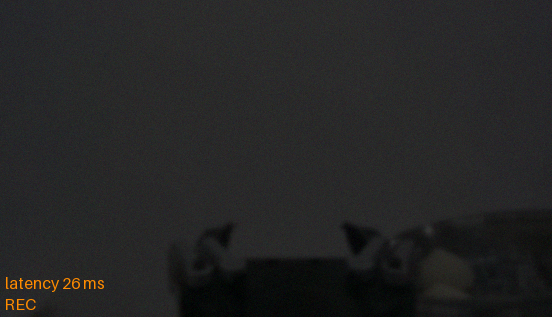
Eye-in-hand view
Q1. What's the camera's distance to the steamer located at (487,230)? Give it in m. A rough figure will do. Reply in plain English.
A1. 0.47 m.

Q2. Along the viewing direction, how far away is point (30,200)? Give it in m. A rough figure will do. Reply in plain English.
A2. Its depth is about 0.65 m.

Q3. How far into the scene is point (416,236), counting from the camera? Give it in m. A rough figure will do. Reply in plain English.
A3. 0.51 m from the camera.

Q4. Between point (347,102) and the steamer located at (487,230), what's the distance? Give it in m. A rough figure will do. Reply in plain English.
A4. I'd say 0.38 m.

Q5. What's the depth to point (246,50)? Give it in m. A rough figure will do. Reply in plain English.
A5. Its depth is about 0.69 m.

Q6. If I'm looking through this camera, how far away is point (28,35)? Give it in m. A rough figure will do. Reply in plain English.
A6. 0.66 m, roughly.

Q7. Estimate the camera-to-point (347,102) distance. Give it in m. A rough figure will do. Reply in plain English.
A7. 0.70 m, roughly.

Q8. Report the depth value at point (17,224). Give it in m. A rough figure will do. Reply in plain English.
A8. 0.65 m.

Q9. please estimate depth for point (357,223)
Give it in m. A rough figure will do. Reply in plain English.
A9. Depth: 0.69 m.

